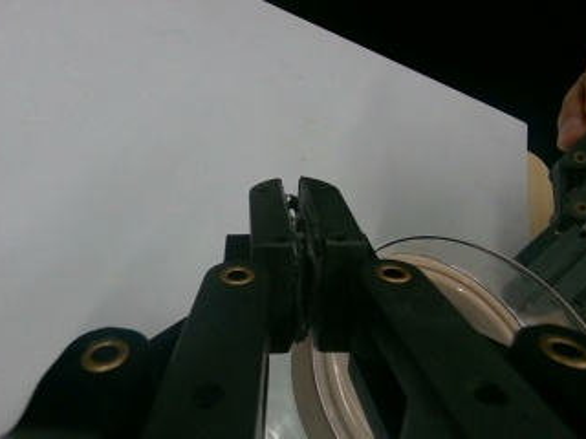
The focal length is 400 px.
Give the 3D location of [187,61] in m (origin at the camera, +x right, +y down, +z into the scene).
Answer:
(-0.086, -0.129, 0.317)

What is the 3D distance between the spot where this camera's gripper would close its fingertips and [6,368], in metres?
0.142

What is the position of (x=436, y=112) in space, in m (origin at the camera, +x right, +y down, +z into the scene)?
(0.135, -0.101, 0.386)

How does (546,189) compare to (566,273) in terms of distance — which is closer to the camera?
(566,273)

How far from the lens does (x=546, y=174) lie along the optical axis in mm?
391

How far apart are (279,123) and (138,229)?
14.3cm

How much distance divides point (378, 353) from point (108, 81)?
277 mm

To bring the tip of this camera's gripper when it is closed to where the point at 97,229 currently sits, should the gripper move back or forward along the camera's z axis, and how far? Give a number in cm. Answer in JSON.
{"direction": "forward", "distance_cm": 9.8}

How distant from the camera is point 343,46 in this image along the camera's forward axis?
1.326ft

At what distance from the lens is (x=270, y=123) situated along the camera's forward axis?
304mm

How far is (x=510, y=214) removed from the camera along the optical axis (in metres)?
0.333

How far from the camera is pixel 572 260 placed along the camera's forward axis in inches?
6.49

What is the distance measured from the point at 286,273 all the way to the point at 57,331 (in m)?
0.140

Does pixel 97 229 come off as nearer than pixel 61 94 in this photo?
Yes

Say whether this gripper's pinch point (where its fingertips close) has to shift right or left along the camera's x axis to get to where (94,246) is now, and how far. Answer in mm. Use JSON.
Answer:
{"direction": "left", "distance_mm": 100}

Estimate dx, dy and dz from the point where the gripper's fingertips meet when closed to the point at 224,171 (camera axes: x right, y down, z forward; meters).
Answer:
(-0.042, -0.028, 0.153)

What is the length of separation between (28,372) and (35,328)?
1.9 cm

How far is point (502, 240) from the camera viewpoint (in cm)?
31.1

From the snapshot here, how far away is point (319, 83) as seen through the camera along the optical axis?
1.169ft

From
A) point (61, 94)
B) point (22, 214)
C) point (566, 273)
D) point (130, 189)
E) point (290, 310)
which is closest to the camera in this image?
point (290, 310)

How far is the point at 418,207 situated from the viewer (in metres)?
0.302

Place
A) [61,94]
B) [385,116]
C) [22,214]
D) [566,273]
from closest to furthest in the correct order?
[566,273] < [22,214] < [61,94] < [385,116]

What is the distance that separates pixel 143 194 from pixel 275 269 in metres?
0.168

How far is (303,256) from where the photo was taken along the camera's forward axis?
9.5 cm

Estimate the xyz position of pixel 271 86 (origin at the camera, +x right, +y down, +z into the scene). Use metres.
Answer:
(-0.018, -0.111, 0.331)

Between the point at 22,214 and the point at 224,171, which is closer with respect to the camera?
the point at 22,214

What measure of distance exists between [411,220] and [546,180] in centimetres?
18.0
